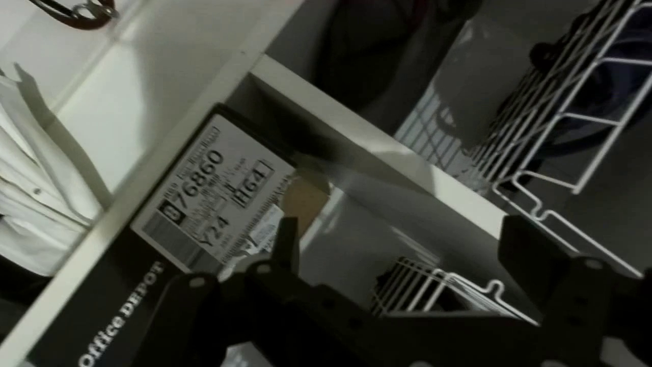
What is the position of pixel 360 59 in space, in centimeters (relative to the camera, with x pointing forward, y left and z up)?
(35.5, -3.0, 12.0)

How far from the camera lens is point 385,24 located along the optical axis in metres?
0.334

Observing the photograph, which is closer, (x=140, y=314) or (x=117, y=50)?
(x=140, y=314)

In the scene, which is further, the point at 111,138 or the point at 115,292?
the point at 111,138

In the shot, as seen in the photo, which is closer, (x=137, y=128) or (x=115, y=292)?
(x=115, y=292)

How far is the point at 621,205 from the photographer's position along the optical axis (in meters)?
0.414

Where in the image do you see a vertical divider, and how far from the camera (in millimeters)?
(366, 137), 266 millimeters

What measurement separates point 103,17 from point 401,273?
24.19 inches

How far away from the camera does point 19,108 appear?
490mm

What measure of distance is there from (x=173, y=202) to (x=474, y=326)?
22.4cm

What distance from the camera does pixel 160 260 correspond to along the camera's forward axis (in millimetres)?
258

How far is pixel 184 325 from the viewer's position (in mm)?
91

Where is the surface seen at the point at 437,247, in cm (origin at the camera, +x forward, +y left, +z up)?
(46.0, -13.3, -7.6)

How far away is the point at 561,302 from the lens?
92 mm

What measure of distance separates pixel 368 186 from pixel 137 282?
0.231 metres

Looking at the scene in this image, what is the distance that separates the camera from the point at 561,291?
9.6cm

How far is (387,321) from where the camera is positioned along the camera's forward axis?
86mm

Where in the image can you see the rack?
[407, 288]

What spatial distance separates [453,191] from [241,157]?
147 millimetres
